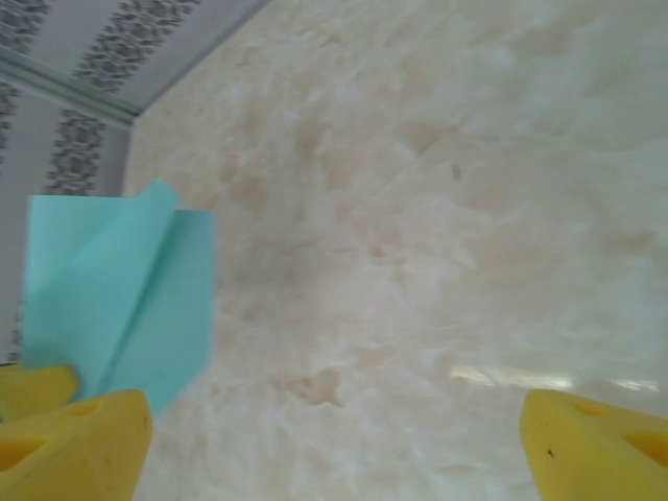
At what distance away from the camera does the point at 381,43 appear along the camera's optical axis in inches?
13.26

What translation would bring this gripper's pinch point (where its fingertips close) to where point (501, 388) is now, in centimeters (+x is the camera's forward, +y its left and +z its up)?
(12.6, -8.9, -3.7)

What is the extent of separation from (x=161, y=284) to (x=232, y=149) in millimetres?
276

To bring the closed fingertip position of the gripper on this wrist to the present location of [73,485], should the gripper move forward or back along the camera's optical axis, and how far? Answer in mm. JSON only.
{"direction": "back", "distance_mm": 25}

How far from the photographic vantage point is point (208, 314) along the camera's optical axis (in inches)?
9.15

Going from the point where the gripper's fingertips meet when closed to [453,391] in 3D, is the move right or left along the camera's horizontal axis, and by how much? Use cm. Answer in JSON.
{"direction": "right", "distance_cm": 6.8}

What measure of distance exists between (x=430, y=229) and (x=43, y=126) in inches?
26.53

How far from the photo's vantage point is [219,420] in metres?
0.379

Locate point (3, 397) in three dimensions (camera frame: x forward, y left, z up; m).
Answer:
(0.170, 0.138, -0.060)

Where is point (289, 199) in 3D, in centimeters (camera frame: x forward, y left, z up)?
(37.5, 4.1, 5.0)

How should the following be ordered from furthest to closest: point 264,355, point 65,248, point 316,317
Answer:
point 264,355 > point 316,317 > point 65,248

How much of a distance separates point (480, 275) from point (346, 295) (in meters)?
0.103

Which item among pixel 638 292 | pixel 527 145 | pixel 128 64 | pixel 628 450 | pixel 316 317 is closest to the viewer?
pixel 628 450

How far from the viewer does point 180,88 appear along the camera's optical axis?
0.605 meters

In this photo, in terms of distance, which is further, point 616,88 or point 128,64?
point 128,64

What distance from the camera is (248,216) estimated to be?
41.1 centimetres

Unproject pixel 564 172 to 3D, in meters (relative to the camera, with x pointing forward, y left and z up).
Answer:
(0.221, -0.125, 0.045)

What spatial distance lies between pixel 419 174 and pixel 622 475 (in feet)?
0.786

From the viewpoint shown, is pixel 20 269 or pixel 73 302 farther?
pixel 20 269

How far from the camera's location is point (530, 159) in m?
0.235

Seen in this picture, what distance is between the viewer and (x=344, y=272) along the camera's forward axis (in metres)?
0.311

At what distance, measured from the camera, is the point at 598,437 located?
68 millimetres

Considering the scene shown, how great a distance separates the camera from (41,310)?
205 mm

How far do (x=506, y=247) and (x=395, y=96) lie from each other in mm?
152

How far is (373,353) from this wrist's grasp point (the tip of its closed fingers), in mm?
190

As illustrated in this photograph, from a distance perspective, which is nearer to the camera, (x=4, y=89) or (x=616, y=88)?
(x=616, y=88)

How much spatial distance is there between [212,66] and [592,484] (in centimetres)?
59.5
